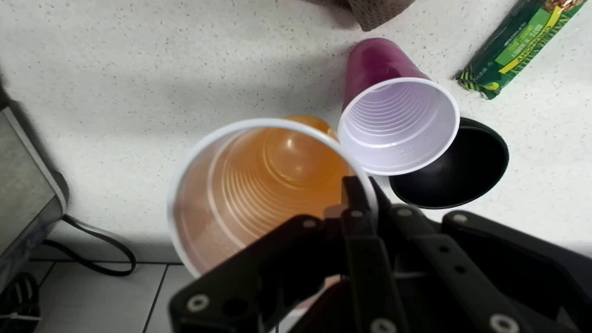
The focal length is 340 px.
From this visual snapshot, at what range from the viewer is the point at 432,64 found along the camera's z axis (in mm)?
348

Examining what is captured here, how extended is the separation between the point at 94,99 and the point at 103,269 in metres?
0.345

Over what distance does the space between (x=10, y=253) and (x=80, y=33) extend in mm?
266

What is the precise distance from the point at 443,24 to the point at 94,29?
13.46 inches

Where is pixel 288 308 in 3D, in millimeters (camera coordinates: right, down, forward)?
(-3, 47, 113)

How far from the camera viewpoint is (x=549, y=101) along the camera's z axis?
14.56 inches

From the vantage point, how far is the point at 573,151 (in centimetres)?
41.1

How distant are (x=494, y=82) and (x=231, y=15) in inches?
10.41

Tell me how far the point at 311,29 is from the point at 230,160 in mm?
197

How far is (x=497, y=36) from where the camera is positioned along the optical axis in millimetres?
321

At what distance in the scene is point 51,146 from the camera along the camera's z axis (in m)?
0.441

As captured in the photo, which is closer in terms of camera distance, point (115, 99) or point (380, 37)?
point (380, 37)

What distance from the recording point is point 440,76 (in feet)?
1.169

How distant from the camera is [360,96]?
0.242 meters

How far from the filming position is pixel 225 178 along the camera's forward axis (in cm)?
19.4

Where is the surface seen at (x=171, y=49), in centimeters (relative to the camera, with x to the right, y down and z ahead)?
(-13.0, -12.1, 34.9)

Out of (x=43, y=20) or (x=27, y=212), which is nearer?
(x=43, y=20)

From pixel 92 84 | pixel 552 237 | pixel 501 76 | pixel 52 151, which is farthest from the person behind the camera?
pixel 552 237

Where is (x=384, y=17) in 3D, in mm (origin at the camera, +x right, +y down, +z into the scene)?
(71, -124, 281)

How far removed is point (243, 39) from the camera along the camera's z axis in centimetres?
33.9

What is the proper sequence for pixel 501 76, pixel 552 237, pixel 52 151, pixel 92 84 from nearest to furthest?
1. pixel 501 76
2. pixel 92 84
3. pixel 52 151
4. pixel 552 237

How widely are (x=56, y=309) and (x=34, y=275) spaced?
0.086m
